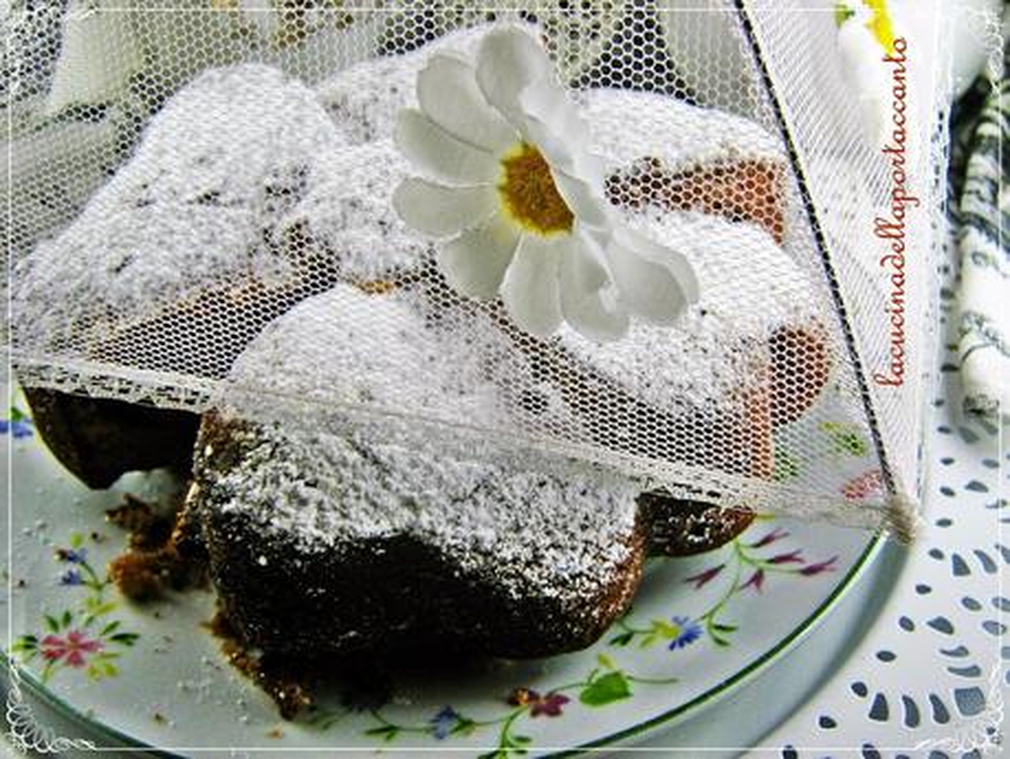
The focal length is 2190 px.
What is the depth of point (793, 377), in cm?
34.1
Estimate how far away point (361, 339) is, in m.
0.346
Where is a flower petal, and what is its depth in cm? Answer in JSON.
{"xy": [588, 293], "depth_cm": 31.0}
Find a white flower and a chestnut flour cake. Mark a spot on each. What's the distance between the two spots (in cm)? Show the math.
White flower: pixel (527, 199), depth ≈ 30.9 cm
Chestnut flour cake: pixel (394, 507), depth ≈ 34.0 cm
Difference across the image ≈ 5.0 cm
Depth difference = 34.0 − 30.9 = 3.1 cm
Straight-line distance = √(difference across the image² + depth difference²) = √(5.0² + 3.1²) = 5.9 cm
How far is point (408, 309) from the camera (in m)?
0.344
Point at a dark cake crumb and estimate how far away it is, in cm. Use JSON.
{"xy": [260, 669], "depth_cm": 35.7}
